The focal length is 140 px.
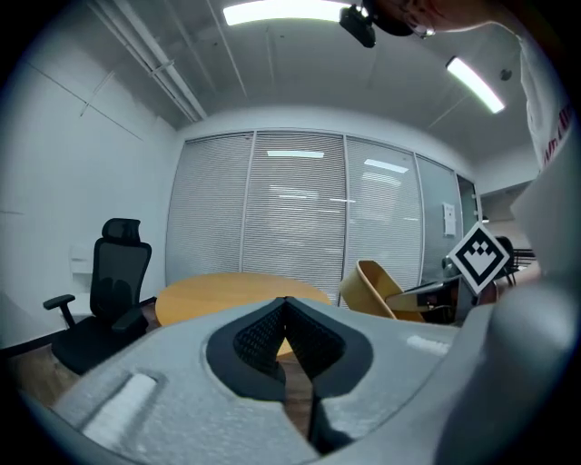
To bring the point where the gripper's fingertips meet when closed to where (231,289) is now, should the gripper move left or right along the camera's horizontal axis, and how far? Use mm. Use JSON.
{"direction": "left", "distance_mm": 395}

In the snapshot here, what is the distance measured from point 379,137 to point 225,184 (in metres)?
2.095

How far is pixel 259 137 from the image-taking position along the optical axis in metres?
1.482

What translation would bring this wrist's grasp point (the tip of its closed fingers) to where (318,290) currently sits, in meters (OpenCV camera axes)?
(0.192, 0.373, 0.819)

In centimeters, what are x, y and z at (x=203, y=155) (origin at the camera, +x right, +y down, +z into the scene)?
(-113.6, -99.1, 149.4)

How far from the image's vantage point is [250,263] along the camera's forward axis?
1.398m

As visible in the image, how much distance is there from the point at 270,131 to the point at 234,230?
4.199ft

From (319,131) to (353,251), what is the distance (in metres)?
1.469

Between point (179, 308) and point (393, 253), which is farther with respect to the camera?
point (393, 253)

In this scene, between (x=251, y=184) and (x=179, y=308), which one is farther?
(x=251, y=184)

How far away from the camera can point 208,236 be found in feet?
4.675

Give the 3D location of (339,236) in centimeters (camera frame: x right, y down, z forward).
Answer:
(51.5, 5.9, 139.9)

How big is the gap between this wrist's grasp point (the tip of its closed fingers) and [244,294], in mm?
801

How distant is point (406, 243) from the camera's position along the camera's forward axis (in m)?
1.375

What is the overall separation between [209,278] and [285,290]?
615mm

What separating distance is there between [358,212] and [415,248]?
93.5 cm

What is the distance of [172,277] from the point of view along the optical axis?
1.408 meters

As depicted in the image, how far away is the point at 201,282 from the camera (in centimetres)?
84.3

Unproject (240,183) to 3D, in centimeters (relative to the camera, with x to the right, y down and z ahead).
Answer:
(-56.6, -53.2, 145.0)

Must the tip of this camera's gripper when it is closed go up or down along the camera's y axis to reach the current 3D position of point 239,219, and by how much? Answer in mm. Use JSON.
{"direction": "up", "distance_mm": 180}

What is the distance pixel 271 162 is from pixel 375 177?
4.056 ft

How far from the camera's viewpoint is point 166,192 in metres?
1.430

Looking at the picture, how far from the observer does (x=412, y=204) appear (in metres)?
1.399

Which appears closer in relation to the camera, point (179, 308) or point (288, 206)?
point (179, 308)

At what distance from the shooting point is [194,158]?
1.497 metres
